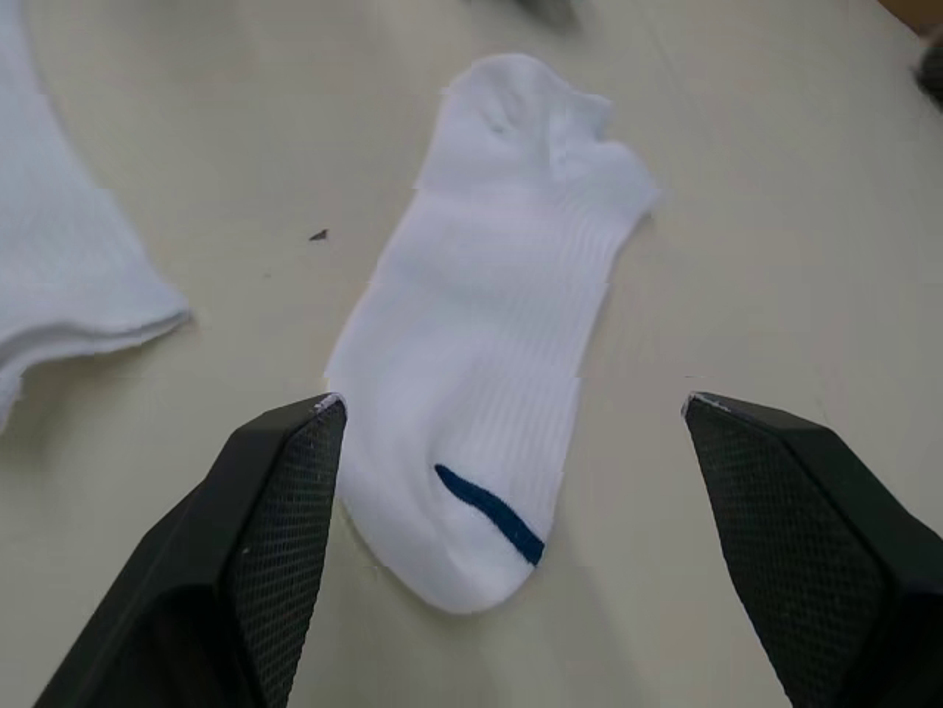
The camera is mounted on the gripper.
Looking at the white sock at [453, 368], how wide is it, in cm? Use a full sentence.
Side to side, the width of the white sock at [453, 368] is about 7.5 centimetres.
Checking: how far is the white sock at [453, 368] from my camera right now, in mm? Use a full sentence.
The estimated depth of the white sock at [453, 368] from the camera is 179 millimetres.
